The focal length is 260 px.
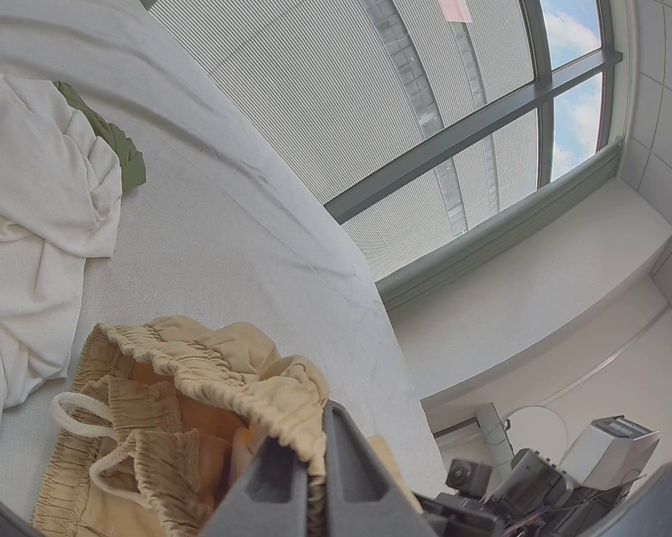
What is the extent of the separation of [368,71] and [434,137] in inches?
21.51

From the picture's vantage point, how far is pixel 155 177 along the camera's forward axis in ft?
0.936

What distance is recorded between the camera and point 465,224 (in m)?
1.842

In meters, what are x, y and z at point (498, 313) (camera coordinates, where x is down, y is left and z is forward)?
(0.340, -1.237, 1.792)

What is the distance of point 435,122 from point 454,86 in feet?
0.751

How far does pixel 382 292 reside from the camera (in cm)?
191.4

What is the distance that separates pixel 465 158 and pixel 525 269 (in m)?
1.045

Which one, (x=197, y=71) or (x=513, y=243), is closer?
(x=197, y=71)

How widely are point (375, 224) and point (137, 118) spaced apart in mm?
1441

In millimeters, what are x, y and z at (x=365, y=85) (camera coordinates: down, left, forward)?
(-856, -155, 1061)

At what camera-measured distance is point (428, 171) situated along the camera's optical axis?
4.674ft

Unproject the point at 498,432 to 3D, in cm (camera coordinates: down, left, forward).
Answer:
(128.4, -132.1, 166.7)

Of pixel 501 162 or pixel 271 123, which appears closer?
pixel 271 123

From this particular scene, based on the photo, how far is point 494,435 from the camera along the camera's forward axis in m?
1.673

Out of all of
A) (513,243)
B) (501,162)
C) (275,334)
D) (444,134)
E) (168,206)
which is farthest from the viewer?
(513,243)

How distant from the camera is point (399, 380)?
2.902 ft

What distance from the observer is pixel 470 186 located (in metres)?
1.590

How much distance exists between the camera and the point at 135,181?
0.753 feet

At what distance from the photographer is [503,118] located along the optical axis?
3.947 ft

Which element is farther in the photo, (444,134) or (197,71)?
(444,134)

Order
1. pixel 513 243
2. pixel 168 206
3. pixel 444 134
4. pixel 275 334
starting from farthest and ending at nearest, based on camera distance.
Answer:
pixel 513 243
pixel 444 134
pixel 275 334
pixel 168 206

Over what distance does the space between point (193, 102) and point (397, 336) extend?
1980 mm

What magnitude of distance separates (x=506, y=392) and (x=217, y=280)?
8.488ft
